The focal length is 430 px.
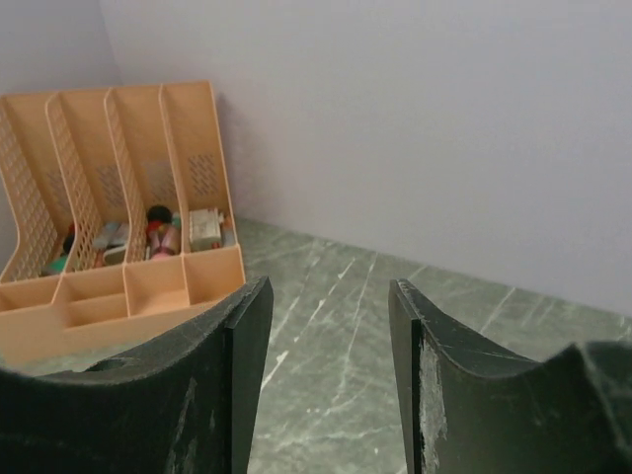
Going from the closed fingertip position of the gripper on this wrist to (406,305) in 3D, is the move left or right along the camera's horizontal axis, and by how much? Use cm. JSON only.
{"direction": "right", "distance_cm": 1.9}

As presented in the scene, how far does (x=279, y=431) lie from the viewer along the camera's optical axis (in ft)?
1.63

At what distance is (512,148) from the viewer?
588 millimetres

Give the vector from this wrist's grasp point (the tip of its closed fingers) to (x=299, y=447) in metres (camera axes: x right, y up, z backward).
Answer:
(-0.023, -0.217, -0.330)

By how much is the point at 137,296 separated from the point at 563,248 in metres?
0.64

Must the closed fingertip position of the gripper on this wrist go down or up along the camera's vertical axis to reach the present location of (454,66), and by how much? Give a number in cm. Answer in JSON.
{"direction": "up", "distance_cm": 25.2}

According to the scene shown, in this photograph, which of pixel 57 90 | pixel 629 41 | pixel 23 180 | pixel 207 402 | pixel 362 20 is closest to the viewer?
pixel 207 402

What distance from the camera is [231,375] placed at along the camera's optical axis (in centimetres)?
9.9

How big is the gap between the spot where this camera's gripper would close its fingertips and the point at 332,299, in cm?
53.8

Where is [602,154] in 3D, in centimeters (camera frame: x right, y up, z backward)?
(37.9, 10.9, -53.5)

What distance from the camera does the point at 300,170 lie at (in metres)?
0.79

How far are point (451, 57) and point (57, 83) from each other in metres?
0.67

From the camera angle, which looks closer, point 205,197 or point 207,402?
point 207,402

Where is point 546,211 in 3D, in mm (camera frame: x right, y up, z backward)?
(341, 37, -608)

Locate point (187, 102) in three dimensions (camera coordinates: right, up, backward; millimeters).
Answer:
(-226, 238, -769)

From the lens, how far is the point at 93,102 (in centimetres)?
73.0

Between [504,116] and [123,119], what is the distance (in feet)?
2.02

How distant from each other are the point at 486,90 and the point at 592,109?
0.443 feet

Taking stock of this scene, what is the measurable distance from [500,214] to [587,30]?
0.27 meters

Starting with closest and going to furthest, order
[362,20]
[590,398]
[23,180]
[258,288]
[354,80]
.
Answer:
[590,398]
[258,288]
[362,20]
[354,80]
[23,180]

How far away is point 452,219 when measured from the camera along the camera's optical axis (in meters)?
0.69

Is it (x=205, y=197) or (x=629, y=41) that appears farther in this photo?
(x=205, y=197)

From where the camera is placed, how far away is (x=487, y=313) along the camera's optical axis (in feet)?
2.10

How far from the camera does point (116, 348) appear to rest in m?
0.62

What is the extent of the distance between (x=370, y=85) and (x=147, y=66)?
0.46m

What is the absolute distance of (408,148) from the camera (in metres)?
0.66

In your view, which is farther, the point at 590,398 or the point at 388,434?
the point at 388,434
